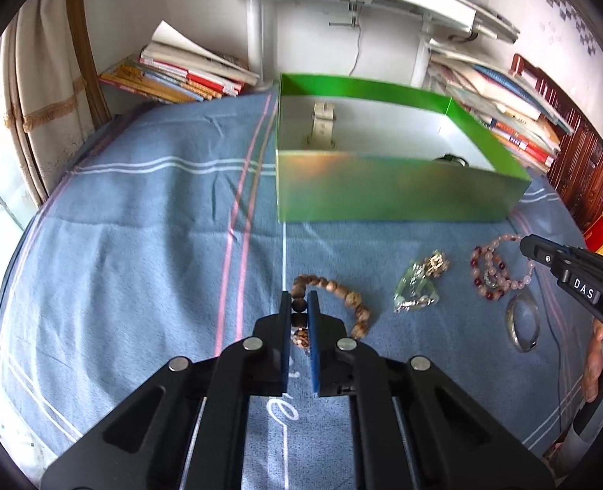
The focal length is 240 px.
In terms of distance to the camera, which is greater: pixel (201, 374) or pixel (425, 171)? Pixel (425, 171)
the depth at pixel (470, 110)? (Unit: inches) Approx. 12.1 inches
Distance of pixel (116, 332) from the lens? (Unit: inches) Approx. 5.4 inches
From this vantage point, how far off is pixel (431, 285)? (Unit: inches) Approx. 6.9 inches
